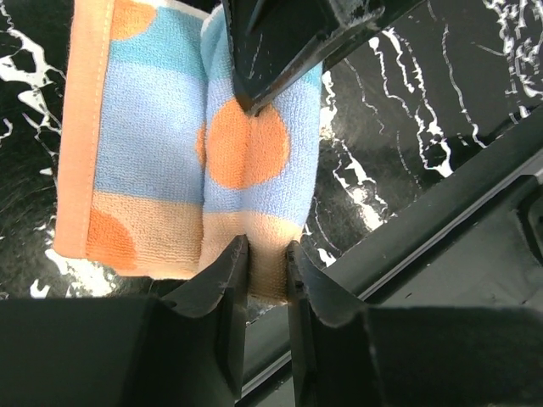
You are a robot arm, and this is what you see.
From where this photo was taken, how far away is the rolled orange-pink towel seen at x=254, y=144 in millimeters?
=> 139 mm.
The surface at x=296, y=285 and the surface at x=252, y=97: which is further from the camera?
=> The surface at x=252, y=97.
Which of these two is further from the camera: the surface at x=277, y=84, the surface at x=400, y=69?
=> The surface at x=400, y=69.
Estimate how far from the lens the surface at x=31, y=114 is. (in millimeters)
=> 151 mm.
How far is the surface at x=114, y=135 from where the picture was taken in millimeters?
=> 144 mm.
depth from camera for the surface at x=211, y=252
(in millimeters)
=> 146 mm.
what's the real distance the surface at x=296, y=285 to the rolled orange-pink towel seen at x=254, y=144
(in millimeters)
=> 68 mm.
